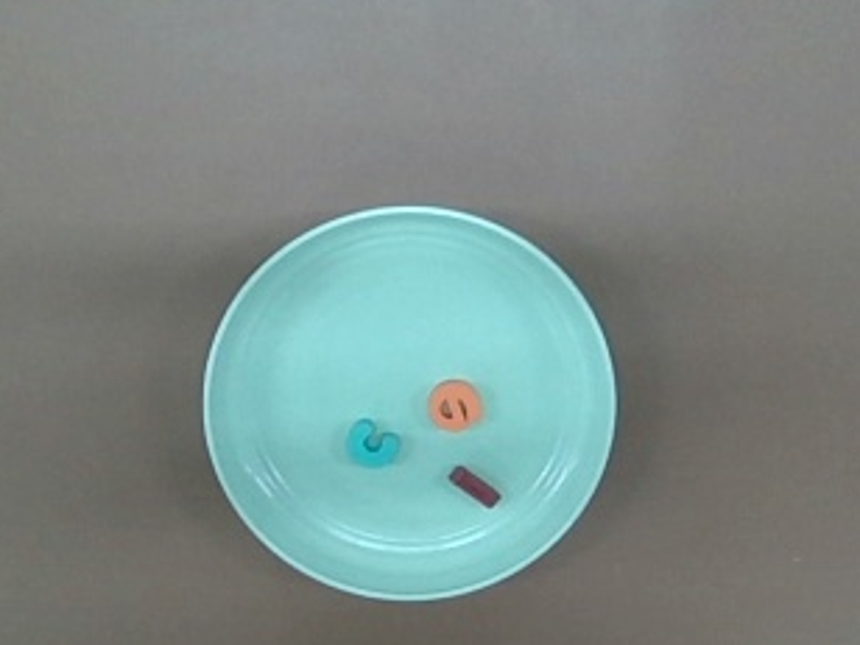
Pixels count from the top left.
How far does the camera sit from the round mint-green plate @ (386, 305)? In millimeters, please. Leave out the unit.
527
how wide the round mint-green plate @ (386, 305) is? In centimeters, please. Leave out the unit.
19.7
